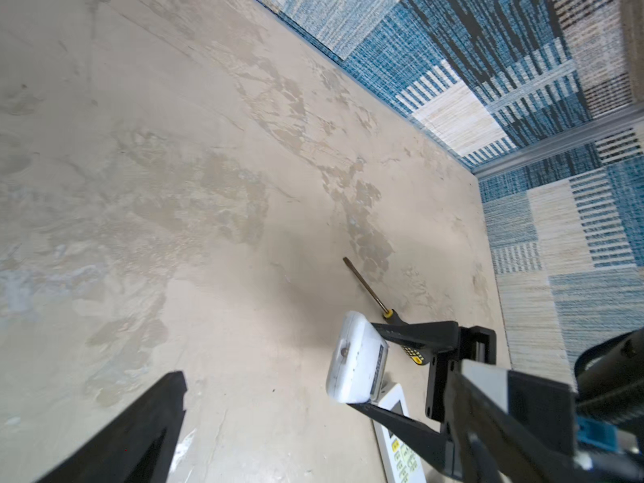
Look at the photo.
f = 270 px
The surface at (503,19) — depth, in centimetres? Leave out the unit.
42.2

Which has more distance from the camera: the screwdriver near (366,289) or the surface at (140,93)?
screwdriver near (366,289)

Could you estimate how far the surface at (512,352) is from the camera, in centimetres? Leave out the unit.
71.0

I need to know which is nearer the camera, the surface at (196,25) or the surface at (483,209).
surface at (196,25)

